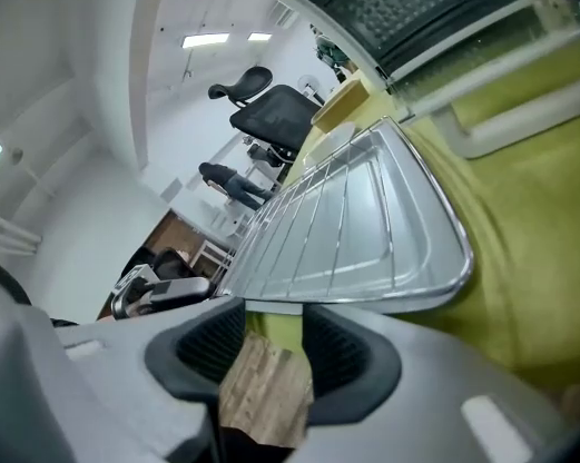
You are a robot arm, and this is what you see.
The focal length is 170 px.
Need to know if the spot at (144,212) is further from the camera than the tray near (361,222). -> yep
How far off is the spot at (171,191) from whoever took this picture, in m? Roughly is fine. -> 2.13 m
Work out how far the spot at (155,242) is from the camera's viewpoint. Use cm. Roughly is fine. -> 198 cm
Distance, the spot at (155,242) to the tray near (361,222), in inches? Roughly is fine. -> 107 in
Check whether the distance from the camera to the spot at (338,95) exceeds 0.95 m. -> nope
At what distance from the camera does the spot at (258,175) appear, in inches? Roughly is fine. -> 129 in
